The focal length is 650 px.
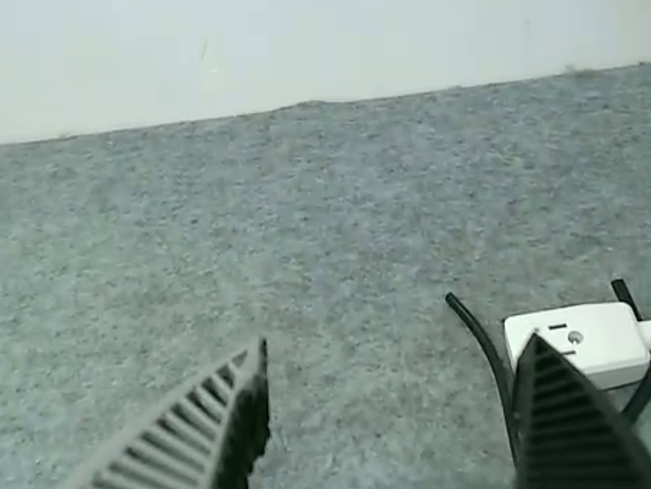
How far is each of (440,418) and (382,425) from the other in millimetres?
24

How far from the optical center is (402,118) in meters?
0.436

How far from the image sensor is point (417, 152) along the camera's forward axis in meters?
0.402

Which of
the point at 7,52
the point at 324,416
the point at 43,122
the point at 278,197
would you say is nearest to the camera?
the point at 324,416

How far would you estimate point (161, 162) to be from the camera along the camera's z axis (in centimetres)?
44.8

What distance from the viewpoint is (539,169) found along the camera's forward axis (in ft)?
1.207

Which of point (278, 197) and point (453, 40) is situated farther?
point (453, 40)

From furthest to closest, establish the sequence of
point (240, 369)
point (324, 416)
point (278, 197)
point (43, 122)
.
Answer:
point (43, 122) > point (278, 197) > point (324, 416) > point (240, 369)

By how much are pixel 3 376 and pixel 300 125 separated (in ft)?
0.798

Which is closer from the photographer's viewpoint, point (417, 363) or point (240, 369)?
point (240, 369)

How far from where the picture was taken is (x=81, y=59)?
466 mm

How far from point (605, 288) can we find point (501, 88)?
0.198 m

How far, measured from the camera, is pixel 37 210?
0.430 m

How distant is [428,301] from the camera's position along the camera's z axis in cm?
30.6

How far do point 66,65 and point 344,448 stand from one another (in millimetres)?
358

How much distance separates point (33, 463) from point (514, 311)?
218 mm

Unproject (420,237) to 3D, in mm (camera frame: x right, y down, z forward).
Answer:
(51, -4, 342)

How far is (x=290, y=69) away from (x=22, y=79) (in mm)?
199

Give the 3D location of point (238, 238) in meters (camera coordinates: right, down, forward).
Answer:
(-0.050, -0.003, 0.370)

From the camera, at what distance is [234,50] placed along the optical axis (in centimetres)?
45.2

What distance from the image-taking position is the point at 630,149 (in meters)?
0.366

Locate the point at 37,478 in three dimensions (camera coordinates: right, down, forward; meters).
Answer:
(-0.119, 0.097, 0.271)

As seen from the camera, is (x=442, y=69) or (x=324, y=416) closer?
(x=324, y=416)
